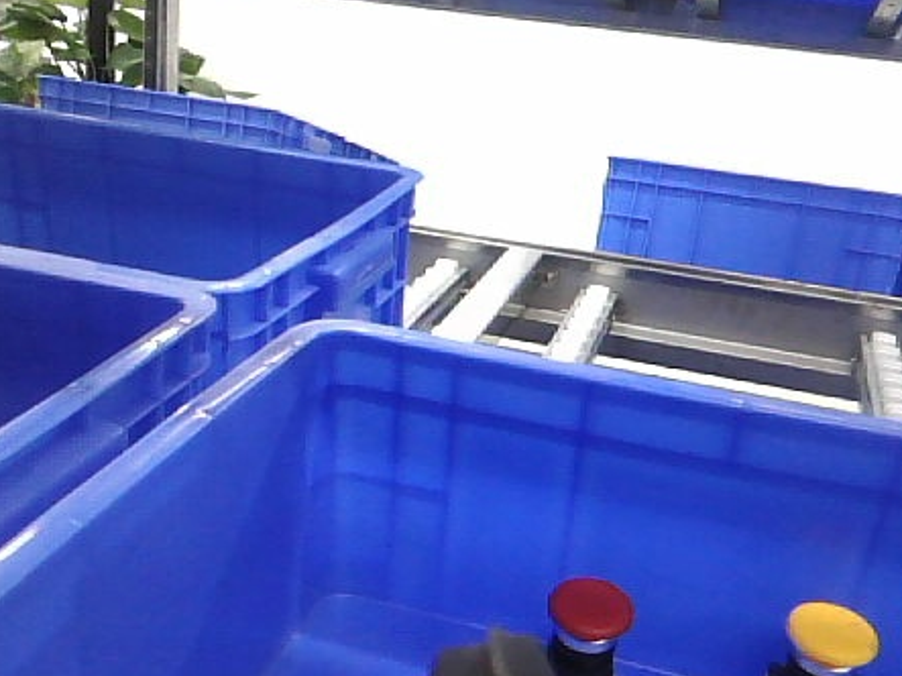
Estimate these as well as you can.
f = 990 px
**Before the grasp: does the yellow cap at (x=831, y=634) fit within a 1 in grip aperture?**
No

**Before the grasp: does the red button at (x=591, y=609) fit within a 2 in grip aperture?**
Yes

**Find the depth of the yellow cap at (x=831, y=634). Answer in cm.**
42.3 cm

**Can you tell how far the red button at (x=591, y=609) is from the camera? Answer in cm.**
43.0 cm

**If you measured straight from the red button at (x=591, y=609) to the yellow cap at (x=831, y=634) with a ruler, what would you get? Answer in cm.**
10.1 cm

